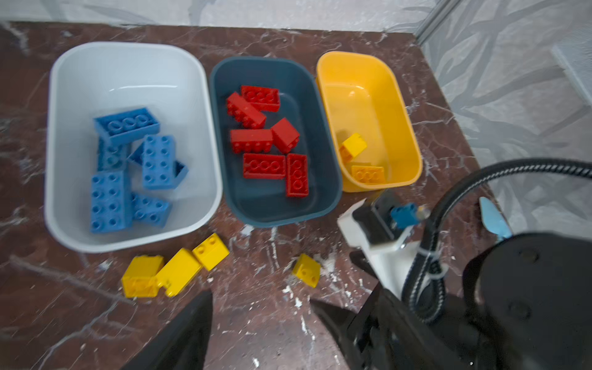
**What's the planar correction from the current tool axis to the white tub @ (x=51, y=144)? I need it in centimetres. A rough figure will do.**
Left: 25 cm and up: 3 cm

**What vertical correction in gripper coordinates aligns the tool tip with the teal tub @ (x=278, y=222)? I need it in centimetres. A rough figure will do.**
Down: 7 cm

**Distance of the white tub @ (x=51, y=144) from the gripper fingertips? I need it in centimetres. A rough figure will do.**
Roughly 29 cm

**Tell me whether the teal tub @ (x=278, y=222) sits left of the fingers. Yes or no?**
Yes

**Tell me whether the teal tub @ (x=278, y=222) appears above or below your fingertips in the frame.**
Above

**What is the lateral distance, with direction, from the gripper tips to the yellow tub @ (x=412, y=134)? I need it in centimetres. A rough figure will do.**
Right: 21 cm

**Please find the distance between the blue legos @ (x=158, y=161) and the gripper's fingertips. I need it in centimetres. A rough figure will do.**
Roughly 25 cm

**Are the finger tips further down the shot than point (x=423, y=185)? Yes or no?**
Yes

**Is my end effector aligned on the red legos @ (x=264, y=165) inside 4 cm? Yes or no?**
No

